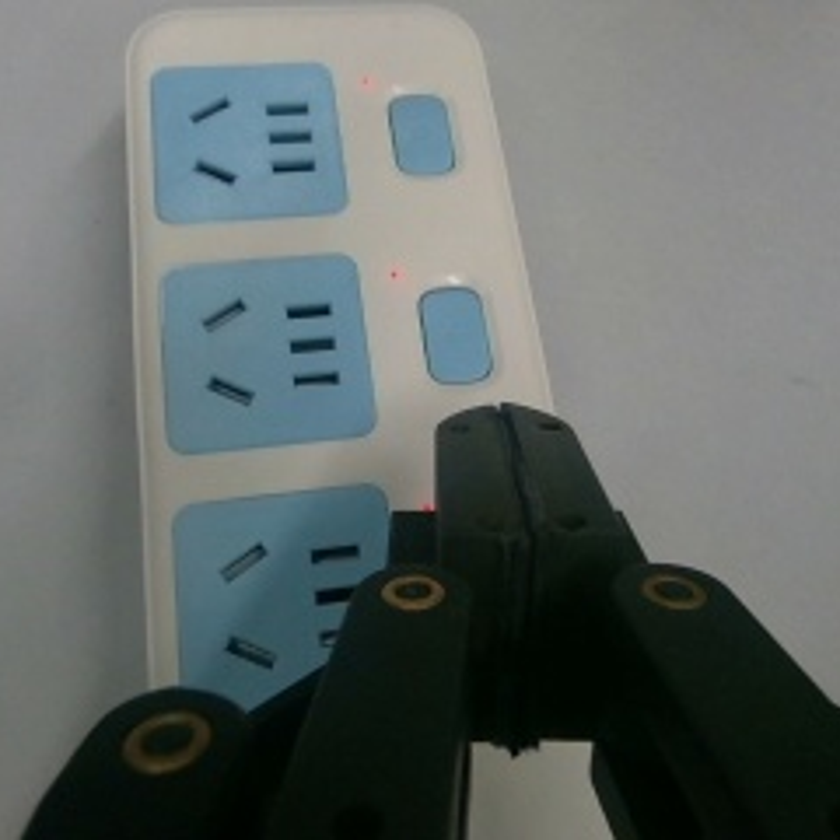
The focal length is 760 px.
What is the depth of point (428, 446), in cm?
13.0
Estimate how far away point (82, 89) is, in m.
0.18
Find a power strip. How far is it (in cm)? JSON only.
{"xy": [337, 313], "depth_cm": 13.5}
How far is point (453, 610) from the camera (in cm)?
6.7
